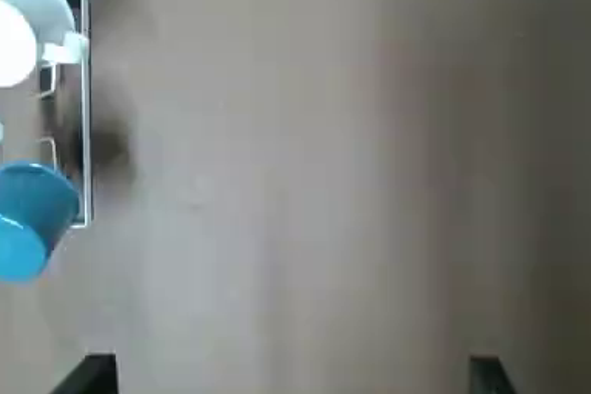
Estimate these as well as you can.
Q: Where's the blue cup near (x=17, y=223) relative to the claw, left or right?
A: left
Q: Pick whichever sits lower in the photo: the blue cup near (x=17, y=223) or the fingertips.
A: the fingertips
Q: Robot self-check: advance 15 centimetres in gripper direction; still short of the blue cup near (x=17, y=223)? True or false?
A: true
